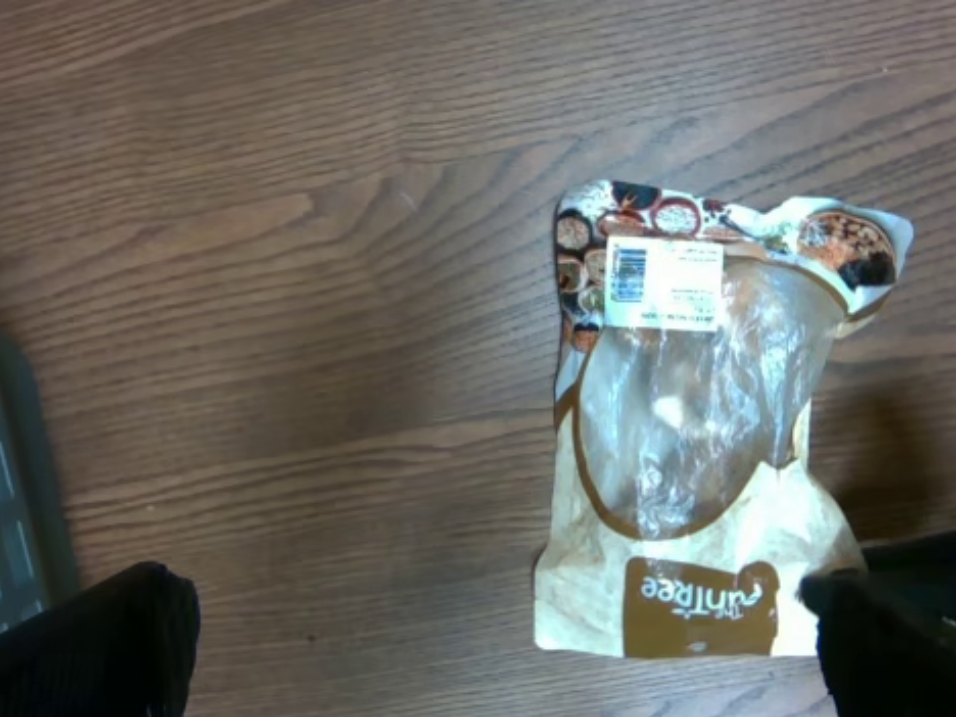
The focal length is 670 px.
how far left or right do the fingers have to go to be in line with the packet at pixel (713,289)
Answer in centimetres.
=> 9.0 centimetres right
Would the packet remain out ahead of the end effector after it moves 30 centimetres forward? Answer yes or no.
=> no
